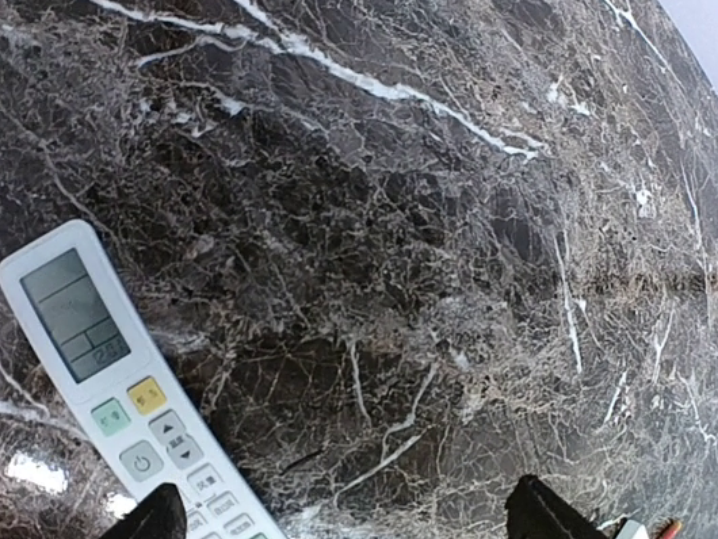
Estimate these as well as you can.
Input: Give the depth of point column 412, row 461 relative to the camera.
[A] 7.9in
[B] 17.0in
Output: [A] 7.9in
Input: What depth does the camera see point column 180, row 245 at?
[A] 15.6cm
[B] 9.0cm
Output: [A] 15.6cm
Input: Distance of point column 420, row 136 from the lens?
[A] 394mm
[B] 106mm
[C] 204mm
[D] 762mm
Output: [C] 204mm
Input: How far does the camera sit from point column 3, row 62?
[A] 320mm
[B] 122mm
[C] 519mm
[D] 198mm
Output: [B] 122mm
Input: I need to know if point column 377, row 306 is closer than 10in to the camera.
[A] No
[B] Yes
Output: [B] Yes
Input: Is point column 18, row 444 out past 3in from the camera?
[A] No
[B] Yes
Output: [B] Yes
